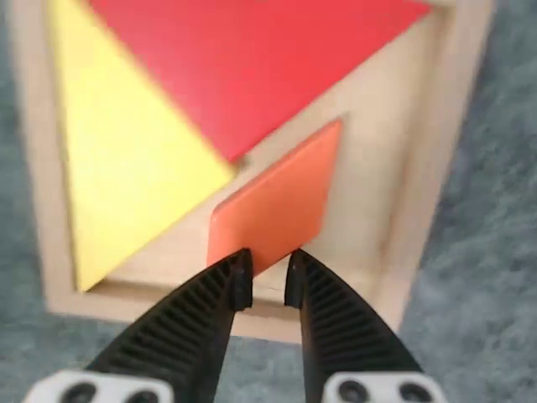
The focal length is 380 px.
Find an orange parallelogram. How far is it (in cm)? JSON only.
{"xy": [277, 202], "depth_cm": 11.7}
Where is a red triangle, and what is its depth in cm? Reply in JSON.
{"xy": [252, 60], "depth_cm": 10.2}
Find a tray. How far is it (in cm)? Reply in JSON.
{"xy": [437, 168], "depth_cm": 11.9}
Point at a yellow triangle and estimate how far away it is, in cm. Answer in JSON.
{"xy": [126, 159], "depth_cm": 11.5}
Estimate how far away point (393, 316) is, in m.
0.139
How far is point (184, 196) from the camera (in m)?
0.119
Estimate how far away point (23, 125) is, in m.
0.117
